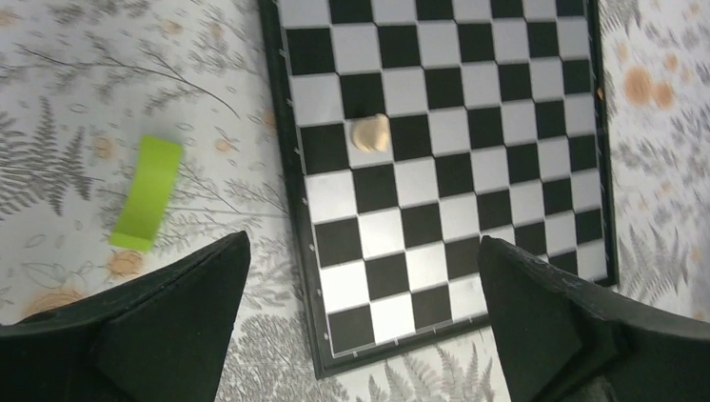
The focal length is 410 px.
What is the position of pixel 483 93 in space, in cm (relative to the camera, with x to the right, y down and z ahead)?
(10.9, -9.1, 34.2)

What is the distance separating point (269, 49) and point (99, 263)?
0.624ft

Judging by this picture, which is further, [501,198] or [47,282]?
[501,198]

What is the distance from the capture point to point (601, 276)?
39.7cm

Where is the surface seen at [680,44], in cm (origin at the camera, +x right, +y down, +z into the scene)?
(36.2, -17.5, 43.6)

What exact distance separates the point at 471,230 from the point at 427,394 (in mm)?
157

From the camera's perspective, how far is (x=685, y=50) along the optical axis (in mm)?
439

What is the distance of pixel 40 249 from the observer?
277 mm

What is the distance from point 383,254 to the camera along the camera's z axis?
326 millimetres

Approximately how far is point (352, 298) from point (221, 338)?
20.4 cm

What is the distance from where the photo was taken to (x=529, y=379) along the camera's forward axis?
104mm

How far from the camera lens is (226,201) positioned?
0.308 metres

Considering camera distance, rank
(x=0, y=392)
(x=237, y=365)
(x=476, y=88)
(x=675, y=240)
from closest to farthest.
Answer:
1. (x=0, y=392)
2. (x=237, y=365)
3. (x=476, y=88)
4. (x=675, y=240)

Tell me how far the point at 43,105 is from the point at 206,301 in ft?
0.802

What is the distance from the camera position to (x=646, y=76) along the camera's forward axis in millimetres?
424

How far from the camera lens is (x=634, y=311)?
3.05 inches

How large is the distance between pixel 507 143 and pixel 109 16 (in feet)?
1.042

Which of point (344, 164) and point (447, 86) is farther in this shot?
point (447, 86)

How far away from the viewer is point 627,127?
1.382 feet

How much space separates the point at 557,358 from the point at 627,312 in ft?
0.064

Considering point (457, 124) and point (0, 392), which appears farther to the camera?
point (457, 124)

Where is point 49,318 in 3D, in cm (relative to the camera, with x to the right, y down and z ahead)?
(-5.6, 2.1, 7.6)

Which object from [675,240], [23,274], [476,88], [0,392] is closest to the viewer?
[0,392]
